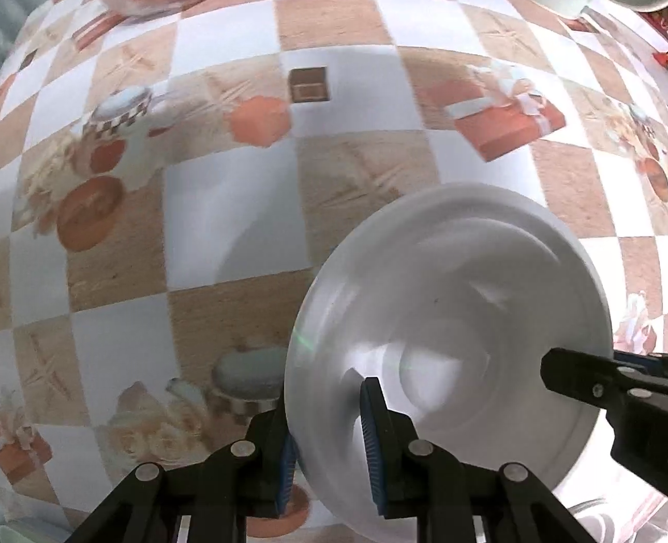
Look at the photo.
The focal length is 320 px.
Q: Which is farther from the spot the photo was taken from, the spot at pixel [174, 492] or the spot at pixel [548, 86]?
A: the spot at pixel [548, 86]
Q: I'm wondering how far the spot at pixel [239, 480] is from the spot at pixel [549, 150]. Give it in m.
A: 0.217 meters
Q: Which lies at a shorter distance from the camera: the spot at pixel [549, 150] or the spot at pixel [239, 480]?
A: the spot at pixel [239, 480]
Q: How far into the scene is the spot at pixel [498, 429], counting from the camera? Give it in m.
A: 0.120 meters
Q: Where along the depth axis is the spot at pixel [506, 218], counting from the camera? Give it in m.
A: 0.106 meters
